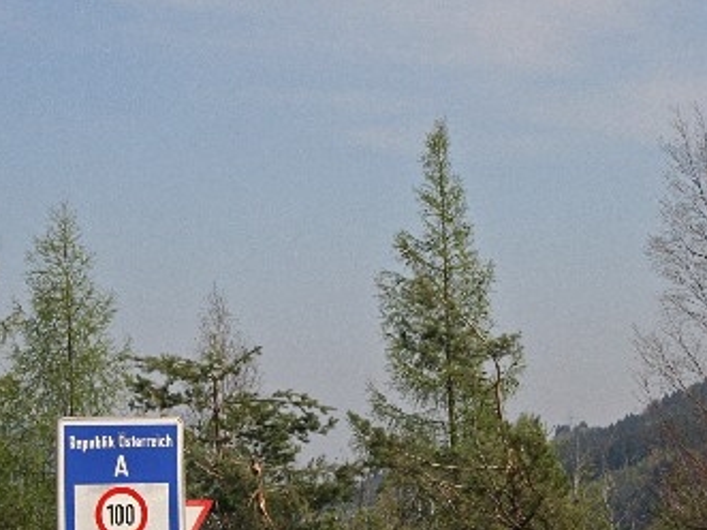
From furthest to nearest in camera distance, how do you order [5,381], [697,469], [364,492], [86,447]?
1. [5,381]
2. [364,492]
3. [697,469]
4. [86,447]

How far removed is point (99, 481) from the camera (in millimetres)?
17162

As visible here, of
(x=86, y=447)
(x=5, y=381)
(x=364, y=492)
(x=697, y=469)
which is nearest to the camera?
(x=86, y=447)

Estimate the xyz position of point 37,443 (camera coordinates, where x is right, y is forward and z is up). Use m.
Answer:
(-10.48, 68.68, -5.92)

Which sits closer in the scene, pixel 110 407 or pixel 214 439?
pixel 214 439

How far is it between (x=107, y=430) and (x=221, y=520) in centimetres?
3343

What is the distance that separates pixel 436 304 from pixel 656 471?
11.8 meters

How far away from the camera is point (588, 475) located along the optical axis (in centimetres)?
4992

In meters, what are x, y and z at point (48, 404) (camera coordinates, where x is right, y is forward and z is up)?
(-10.14, 68.76, -4.65)

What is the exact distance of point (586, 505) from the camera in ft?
149

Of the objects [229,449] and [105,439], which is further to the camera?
[229,449]

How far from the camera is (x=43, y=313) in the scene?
68.7 meters

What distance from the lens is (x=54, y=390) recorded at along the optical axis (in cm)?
6876

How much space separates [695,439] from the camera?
4551 cm

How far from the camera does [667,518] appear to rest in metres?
43.3

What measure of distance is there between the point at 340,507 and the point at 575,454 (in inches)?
504

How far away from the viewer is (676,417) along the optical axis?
45454mm

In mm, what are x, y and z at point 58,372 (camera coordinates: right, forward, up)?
(-9793, 68825, -3585)

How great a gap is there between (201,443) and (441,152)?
53.7 feet

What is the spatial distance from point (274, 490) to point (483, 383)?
19.9 feet

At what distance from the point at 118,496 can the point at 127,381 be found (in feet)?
120

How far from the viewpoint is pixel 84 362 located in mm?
68883

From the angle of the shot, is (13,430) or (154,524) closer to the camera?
(154,524)
